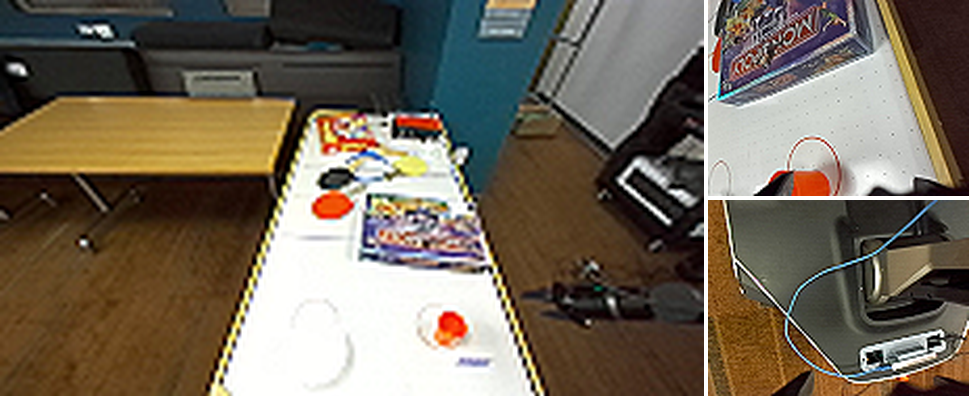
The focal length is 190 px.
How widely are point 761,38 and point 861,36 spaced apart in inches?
9.25

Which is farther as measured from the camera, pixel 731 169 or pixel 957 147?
pixel 957 147

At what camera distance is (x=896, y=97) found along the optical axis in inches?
10.72

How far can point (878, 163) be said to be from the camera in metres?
0.268

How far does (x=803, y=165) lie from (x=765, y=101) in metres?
0.190

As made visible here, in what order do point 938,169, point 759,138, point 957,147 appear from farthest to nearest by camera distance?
point 957,147
point 759,138
point 938,169

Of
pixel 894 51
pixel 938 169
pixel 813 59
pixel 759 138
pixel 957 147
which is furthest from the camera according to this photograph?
pixel 957 147

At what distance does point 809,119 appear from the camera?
1.166ft

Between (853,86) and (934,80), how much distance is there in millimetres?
806

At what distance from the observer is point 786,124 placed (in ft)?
1.276

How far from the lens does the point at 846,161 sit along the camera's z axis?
0.296 m

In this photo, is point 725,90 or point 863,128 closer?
point 863,128

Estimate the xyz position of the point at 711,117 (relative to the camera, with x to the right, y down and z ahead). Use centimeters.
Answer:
(-41.9, 6.6, 59.0)

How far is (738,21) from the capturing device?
18.58 inches

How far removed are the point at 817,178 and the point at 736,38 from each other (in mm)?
396

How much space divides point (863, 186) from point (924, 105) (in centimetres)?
14.1

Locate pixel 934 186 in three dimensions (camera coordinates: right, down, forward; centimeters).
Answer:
(4.3, 4.1, 8.9)

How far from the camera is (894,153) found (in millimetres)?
259

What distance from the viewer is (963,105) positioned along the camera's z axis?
35.06 inches

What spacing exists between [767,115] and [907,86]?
31.6cm

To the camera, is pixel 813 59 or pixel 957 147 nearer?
pixel 813 59

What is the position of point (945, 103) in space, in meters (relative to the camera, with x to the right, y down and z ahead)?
(0.502, 0.025, 0.933)

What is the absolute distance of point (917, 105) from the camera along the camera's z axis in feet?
0.781
